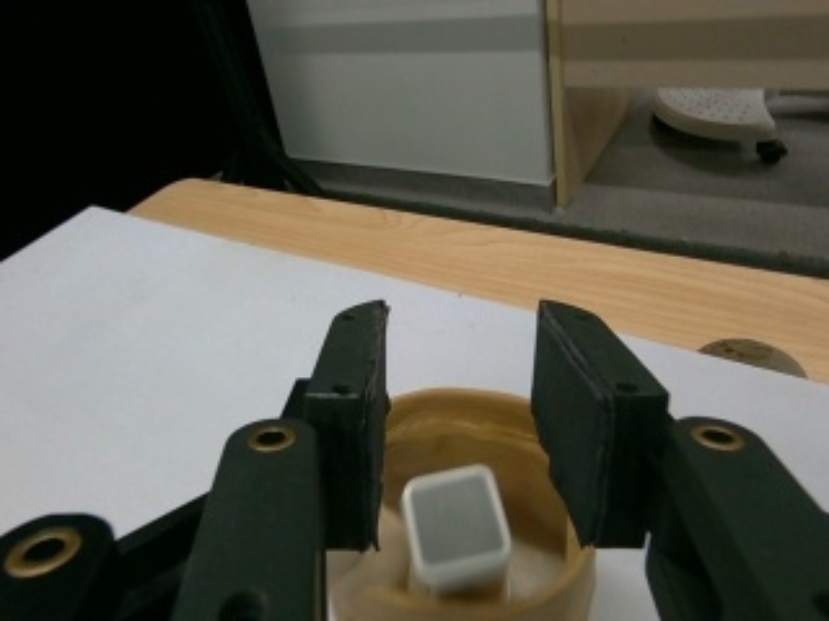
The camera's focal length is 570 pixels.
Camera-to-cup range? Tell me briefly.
It's 172 millimetres away.
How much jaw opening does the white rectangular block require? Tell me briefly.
The white rectangular block: about 17 millimetres.
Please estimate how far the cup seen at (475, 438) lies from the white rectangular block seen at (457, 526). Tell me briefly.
It's about 77 millimetres.
